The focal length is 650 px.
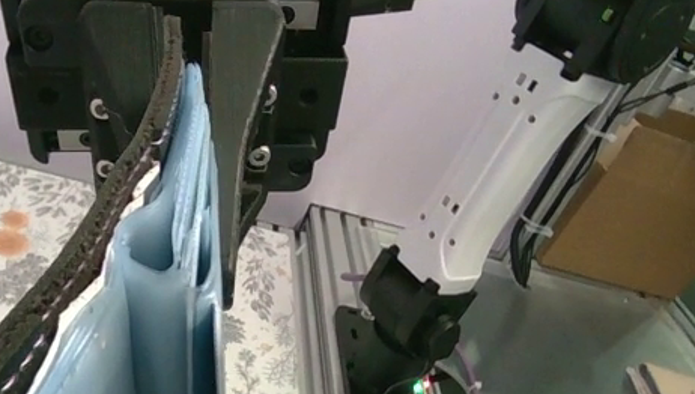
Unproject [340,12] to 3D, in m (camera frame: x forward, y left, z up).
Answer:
(0.204, 0.003, 0.055)

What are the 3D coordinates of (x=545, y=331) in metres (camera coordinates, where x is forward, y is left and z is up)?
(0.850, -0.242, -0.169)

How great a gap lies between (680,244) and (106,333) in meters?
1.040

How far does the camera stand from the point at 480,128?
51.6 cm

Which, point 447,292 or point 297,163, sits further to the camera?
point 447,292

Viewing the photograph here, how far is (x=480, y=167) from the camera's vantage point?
20.35 inches

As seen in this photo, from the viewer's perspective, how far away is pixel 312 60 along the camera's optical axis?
0.205 metres

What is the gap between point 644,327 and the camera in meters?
0.959

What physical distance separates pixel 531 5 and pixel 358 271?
16.04 inches

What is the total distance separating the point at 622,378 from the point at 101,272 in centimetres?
85.5

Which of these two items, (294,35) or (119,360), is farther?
(294,35)

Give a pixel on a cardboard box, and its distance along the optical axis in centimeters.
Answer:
[650, 206], 94.9 centimeters

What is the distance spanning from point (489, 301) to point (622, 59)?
1.535ft

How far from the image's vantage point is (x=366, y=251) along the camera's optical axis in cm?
84.9

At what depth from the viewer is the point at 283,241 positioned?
806mm

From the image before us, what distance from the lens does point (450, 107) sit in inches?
33.82

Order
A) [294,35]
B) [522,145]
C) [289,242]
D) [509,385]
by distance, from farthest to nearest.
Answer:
[289,242] → [509,385] → [522,145] → [294,35]

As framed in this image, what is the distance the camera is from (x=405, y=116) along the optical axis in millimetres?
856
